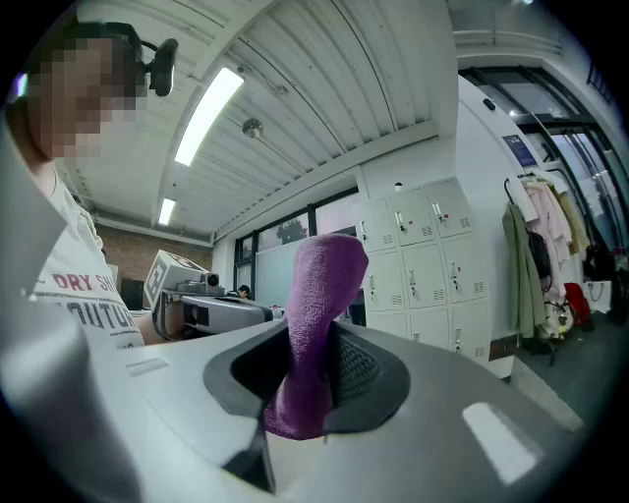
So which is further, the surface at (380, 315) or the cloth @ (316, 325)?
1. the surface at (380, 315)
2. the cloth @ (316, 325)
1
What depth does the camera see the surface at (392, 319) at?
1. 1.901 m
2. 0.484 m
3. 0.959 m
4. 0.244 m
3
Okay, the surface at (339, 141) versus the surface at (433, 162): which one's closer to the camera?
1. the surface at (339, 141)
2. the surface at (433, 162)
2
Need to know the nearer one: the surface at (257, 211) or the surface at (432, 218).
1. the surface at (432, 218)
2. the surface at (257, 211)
1
